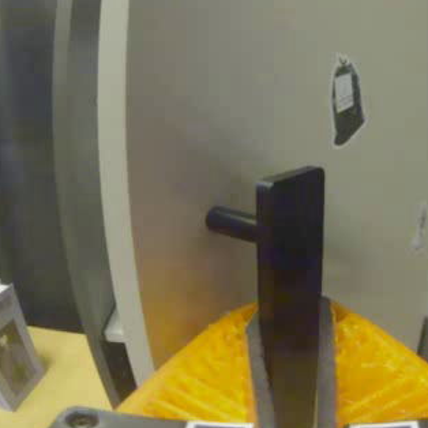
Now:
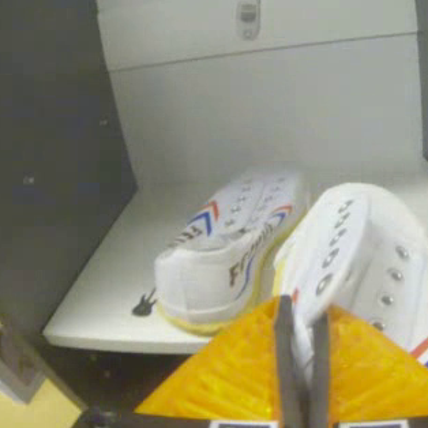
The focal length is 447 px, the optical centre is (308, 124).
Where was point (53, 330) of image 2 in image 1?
[110, 337]
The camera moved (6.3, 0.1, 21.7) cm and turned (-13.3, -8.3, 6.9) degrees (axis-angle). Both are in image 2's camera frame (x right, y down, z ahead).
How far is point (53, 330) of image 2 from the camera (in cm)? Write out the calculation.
Match in image 1: (110, 337)
Lens distortion: too large to triangulate
Depth by eye ≈ 24.0 cm
